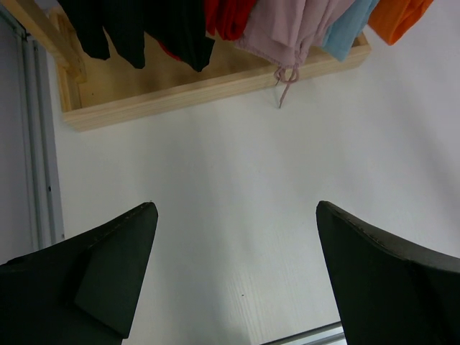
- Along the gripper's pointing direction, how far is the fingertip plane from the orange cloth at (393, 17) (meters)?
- 0.317 m.
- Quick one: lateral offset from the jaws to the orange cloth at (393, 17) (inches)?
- Right 8.2 in.
